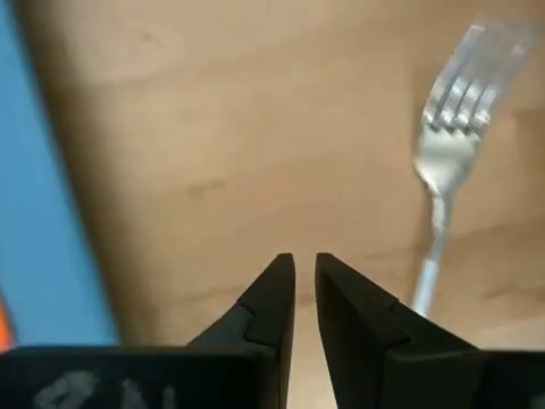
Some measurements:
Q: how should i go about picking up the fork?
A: close the jaws across the narrow handle and keep clear of the prongs.
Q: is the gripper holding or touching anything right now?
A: no, the jaws look empty and don't seem to be touching anything.
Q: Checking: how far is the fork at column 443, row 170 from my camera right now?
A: 14.6 centimeters
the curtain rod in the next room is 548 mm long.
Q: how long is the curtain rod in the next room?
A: the curtain rod is 548 mm long.
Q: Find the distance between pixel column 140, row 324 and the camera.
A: 15.4 centimeters
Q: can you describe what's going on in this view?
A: a silvery fork lies on a light wooden surface on the right, with its prongs pointing away from the camera. there's a blue object along the left edge with a bit of orange near the bottom left corner. two dark gripper jaws come in from the bottom.
